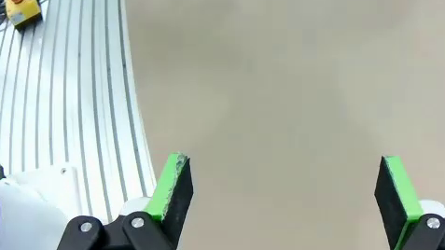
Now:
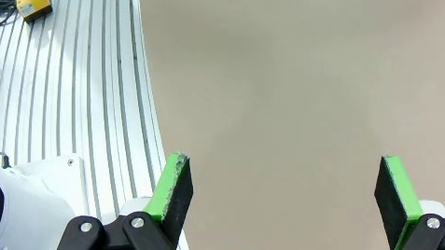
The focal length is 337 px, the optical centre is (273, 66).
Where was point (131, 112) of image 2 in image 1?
[121, 120]
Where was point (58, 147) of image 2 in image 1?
[51, 156]
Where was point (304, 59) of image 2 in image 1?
[289, 68]
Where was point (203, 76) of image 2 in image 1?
[189, 88]
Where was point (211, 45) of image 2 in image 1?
[197, 55]
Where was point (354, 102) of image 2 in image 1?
[339, 111]
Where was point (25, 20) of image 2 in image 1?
[16, 27]
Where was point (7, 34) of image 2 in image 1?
out of view
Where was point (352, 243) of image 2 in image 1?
out of view
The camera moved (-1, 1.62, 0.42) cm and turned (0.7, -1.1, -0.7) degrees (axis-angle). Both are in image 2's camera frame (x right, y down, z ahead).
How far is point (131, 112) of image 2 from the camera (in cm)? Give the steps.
Match in image 1: (121, 120)
Lens distortion: too large to triangulate
Estimated depth ≈ 49.6 cm
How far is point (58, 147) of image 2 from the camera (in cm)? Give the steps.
Match in image 1: (51, 156)
Lens distortion: too large to triangulate
Estimated depth ≈ 44.6 cm
